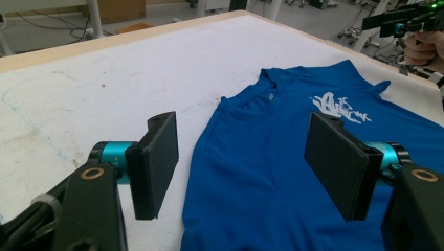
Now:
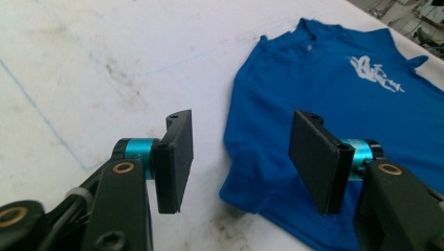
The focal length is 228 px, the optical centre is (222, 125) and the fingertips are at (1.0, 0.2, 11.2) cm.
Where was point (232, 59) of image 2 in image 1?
[195, 126]
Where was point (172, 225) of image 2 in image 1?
out of view
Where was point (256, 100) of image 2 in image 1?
[215, 168]
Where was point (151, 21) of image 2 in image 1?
[118, 105]
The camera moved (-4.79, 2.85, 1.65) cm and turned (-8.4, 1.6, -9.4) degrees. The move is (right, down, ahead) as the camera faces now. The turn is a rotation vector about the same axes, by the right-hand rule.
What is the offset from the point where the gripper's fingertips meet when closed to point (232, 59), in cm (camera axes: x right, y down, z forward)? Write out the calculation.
Match in image 1: (195, 126)
Lens distortion: small
Without the rotation = (195, 126) rotated by (8.4, -1.6, 9.4) degrees = (191, 87)
Parallax in x = 191 - 232 = -41 px
Pixels from centre = 191 - 222 = -31 px
Depth = (focal length · move right - pixels from centre · move ahead) / parallax = (228 · (-4.79) - (-31) · 1.65) / (-41) = (-1092.12 - (-51.15)) / (-41) = -1040.97 / (-41) = 25.4 cm
Right of the camera = (x - centre x) · depth / focal length = (232 - 222) · 25.4 / 228 = 1.1 cm
Down from the camera = (y - centre y) · depth / focal length = (59 - 125) · 25.4 / 228 = -7.4 cm
From the fingertips = (right, down, depth) - fingertips = (1.1, -7.4, 25.4) - (1.0, 0.2, 11.2) = (0.1, -7.6, 14.2) cm
If I closed now, would that point be between the fingertips? no
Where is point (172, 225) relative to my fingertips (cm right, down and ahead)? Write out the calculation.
Match in image 1: out of view, so can't triangulate
Depth ≈ 12.7 cm
Right of the camera = (x - centre x) · depth / focal length = (172 - 222) · 12.7 / 228 = -2.8 cm
Down from the camera = (y - centre y) · depth / focal length = (225 - 125) · 12.7 / 228 = 5.6 cm
From the fingertips = (right, down, depth) - fingertips = (-2.8, 5.6, 12.7) - (1.0, 0.2, 11.2) = (-3.8, 5.4, 1.5) cm
If I closed now, would that point be between the fingertips? no
